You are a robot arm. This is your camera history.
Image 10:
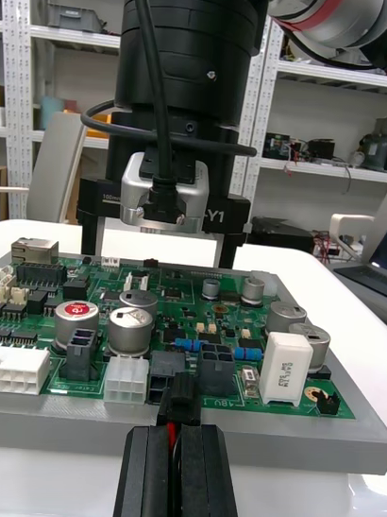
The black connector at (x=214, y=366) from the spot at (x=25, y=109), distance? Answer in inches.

97.7

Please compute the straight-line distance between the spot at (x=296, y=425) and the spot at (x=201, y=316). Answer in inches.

3.3

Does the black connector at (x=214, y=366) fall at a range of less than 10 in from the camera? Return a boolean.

true

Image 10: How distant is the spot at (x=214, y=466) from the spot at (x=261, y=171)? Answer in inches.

111.8

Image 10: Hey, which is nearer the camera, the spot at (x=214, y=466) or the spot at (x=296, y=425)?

spot at (x=214, y=466)

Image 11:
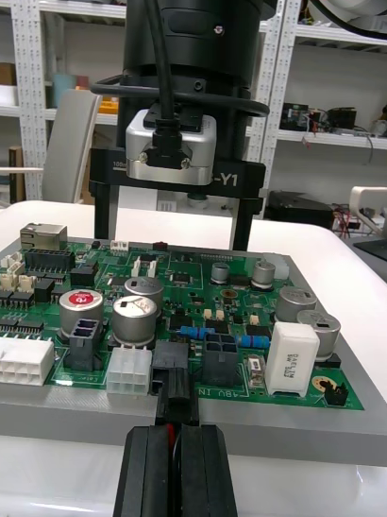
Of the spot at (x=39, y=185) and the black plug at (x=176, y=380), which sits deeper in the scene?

spot at (x=39, y=185)

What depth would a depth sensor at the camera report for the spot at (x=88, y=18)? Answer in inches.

89.2

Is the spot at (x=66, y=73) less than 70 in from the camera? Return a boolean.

false

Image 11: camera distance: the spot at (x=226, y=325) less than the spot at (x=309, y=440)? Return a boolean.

false

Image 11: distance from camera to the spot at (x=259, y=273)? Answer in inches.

8.5

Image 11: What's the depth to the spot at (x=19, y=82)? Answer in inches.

85.2

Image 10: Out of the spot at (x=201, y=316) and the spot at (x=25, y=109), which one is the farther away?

spot at (x=25, y=109)

